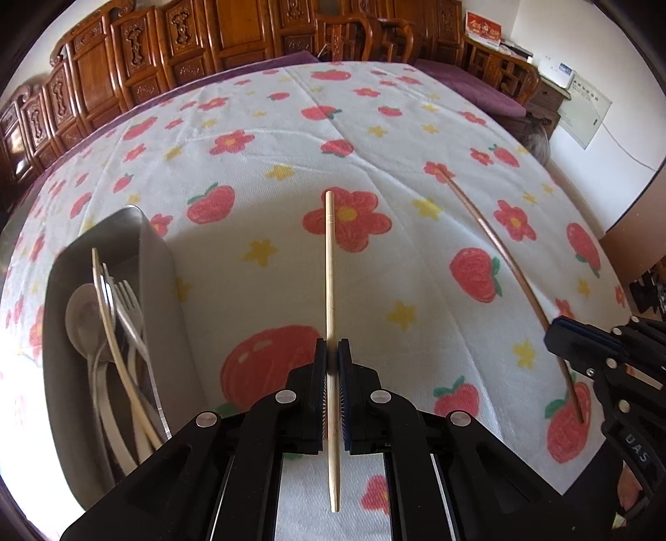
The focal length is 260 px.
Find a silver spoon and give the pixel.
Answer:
(81, 312)

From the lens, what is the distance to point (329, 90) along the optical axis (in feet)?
1.09

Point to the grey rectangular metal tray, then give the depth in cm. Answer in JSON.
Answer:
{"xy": [154, 266], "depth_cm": 13.7}

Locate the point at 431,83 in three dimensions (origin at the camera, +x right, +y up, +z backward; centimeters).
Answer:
(21.0, 42.6, -39.2)

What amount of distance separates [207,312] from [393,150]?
0.802 ft

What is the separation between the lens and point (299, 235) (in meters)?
0.20

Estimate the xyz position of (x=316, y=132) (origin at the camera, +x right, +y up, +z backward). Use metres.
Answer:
(-0.018, 0.177, -0.263)

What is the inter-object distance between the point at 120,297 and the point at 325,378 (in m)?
0.16

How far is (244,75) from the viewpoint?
390 mm

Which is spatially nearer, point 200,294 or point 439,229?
point 200,294

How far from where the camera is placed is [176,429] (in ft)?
0.30

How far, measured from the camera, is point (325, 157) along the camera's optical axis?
241 mm

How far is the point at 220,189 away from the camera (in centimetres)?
21.9

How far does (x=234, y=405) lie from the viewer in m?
0.14

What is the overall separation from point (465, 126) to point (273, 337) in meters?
0.39

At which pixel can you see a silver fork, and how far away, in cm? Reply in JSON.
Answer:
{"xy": [129, 304], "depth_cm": 14.5}

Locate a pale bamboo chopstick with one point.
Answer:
(330,271)

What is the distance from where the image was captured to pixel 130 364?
134 mm

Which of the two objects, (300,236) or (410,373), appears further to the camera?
(300,236)

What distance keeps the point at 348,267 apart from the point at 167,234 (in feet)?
0.54

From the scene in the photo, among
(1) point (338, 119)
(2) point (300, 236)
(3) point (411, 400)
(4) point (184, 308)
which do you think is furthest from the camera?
(1) point (338, 119)
